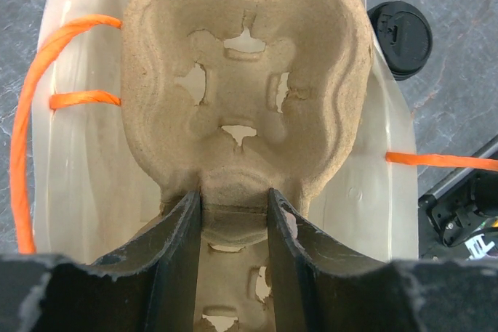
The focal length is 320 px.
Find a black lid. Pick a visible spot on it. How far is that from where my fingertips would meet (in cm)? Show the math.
Where the fingertips would meet: at (234, 198), depth: about 14.9 cm
Black lid: at (401, 26), depth: about 34.6 cm
Forward = object depth - fingertip depth = 34.6 - 14.9 = 19.7 cm
Right of the fingertips: about 18.3 cm
Down from the fingertips: about -16.5 cm
Total distance = sqrt(forward^2 + right^2 + down^2) = sqrt(19.7^2 + 18.3^2 + (-16.5)^2) = 31.5 cm
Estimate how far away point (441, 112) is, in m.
0.482
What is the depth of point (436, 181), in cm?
47.0
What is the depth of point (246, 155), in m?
0.167
